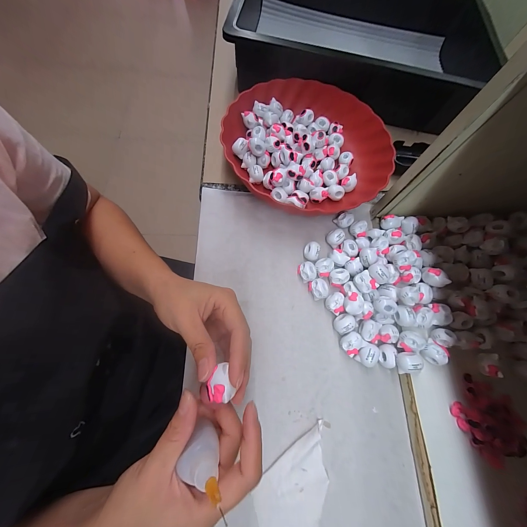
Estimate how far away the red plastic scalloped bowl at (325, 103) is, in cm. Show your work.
Edge pixels: (222, 146), (394, 147)
Physical size ≈ 26.1 cm
Size in the image = √((394 − 222)² + (147 − 146)²) = 172 px
Focal length ≈ 230 px
Distance from the camera = focal length × physical size / size in the image = 230 × 26.1 / 172 = 34.9 cm
